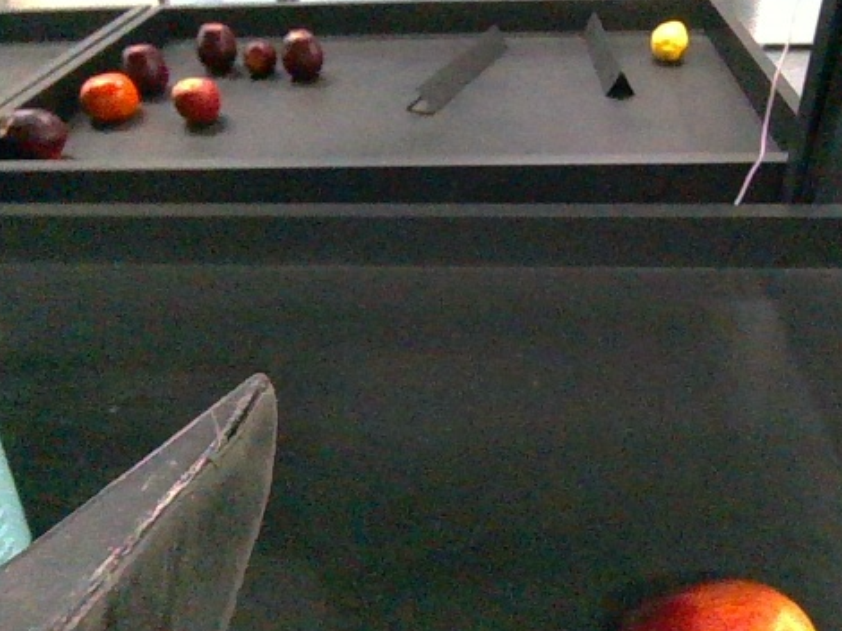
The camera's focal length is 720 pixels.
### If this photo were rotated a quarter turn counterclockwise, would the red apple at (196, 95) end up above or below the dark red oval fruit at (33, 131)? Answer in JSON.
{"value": "above"}

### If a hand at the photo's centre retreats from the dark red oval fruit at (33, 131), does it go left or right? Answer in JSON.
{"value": "right"}

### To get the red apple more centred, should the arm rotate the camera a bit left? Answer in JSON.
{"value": "yes"}

